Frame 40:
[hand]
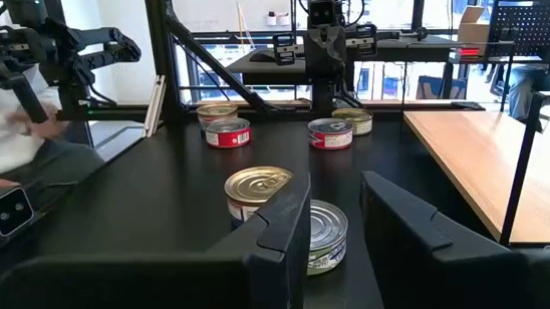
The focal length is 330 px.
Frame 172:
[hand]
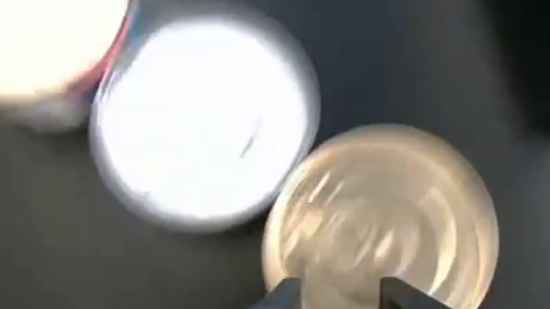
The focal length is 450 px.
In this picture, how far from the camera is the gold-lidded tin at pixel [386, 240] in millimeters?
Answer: 147
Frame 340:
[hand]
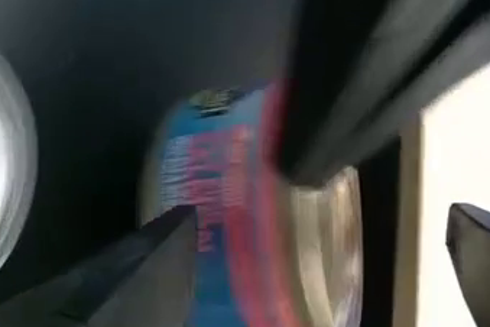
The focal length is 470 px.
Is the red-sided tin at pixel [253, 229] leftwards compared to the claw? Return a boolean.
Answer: true
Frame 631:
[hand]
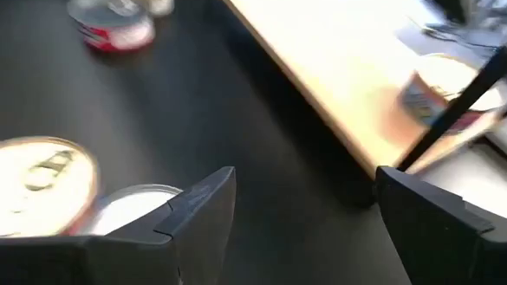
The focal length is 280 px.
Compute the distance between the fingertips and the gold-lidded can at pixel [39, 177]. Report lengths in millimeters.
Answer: 190
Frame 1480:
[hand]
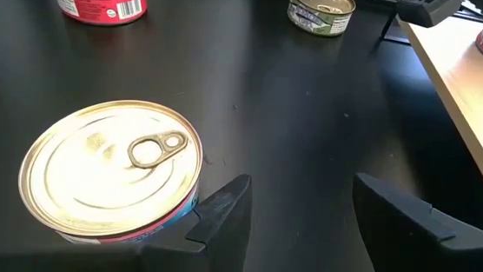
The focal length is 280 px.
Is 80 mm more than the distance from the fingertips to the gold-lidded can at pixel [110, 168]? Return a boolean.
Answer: false
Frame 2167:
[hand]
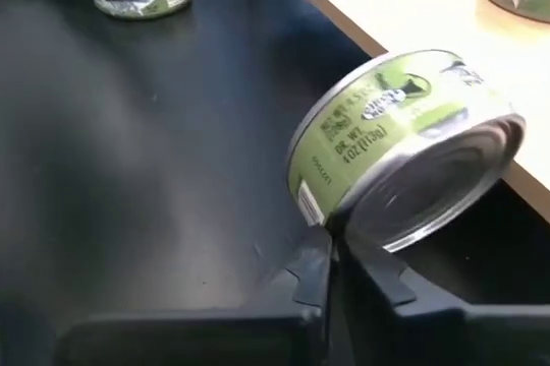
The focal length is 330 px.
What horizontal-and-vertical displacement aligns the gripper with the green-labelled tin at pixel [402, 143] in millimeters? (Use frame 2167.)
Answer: right 15, up 35
